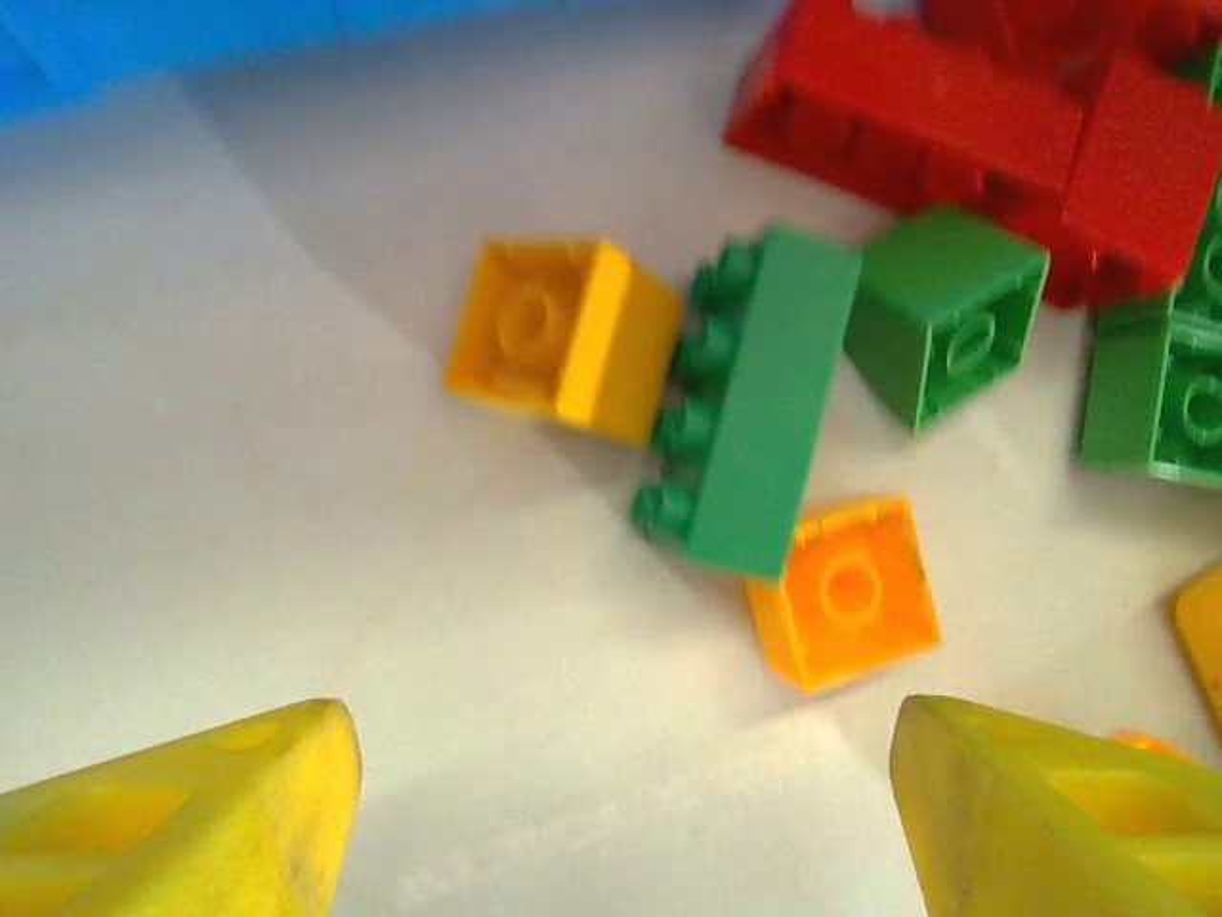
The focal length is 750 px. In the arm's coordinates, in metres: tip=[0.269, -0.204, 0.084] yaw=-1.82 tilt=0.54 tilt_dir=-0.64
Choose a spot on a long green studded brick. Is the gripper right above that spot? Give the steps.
Long green studded brick: at (753, 373)
Going straight down, the gripper lands at: (554, 638)
Error right in the picture: about 0.033 m
Error up in the picture: about 0.051 m
Picture right, in the arm's axes = (cos(yaw), sin(yaw)) = (cos(-1.82), sin(-1.82)) = (-0.247, -0.969)
Picture up, in the arm's axes = (-sin(yaw), cos(yaw)) = (0.969, -0.247)
Move = error right * picture right + error up * picture up = 0.033 * (-0.247, -0.969) + 0.051 * (0.969, -0.247) = (0.041, -0.045) m
Target = tip + move = (0.269, -0.204) + (0.041, -0.045) = (0.310, -0.249) m
Distance to move = sqrt(0.041^2 + (-0.045)^2) = 0.061 m
Lined up (within 0.02 m)? 0.061 >= 0.02, so no
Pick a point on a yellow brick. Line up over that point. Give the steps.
Yellow brick: at (566, 335)
Going straight down, the gripper lands at: (554, 638)
Error right in the picture: about 0.000 m
Error up in the picture: about 0.059 m
Picture right, in the arm's axes = (cos(yaw), sin(yaw)) = (cos(-1.82), sin(-1.82)) = (-0.247, -0.969)
Picture up, in the arm's axes = (-sin(yaw), cos(yaw)) = (0.969, -0.247)
Move = error right * picture right + error up * picture up = 0.000 * (-0.247, -0.969) + 0.059 * (0.969, -0.247) = (0.057, -0.015) m
Target = tip + move = (0.269, -0.204) + (0.057, -0.015) = (0.326, -0.219) m
Distance to move = sqrt(0.057^2 + (-0.015)^2) = 0.059 m
Lined up before moving (within 0.02 m)? 0.059 >= 0.02, so no
